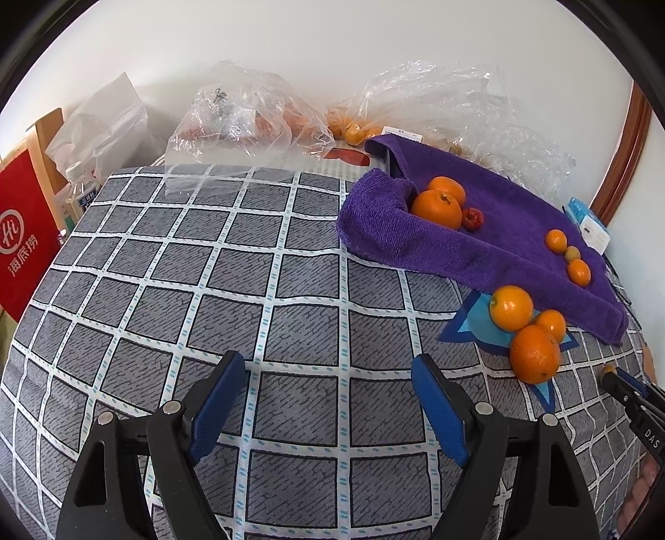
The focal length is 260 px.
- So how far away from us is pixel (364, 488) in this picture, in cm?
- 8.3 cm
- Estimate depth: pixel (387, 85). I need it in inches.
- 11.4 in
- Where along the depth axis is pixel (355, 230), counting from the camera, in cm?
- 16.3 cm
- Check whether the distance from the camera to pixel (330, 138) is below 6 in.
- nope
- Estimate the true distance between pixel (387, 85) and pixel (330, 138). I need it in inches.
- 8.3 in
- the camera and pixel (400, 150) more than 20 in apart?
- nope
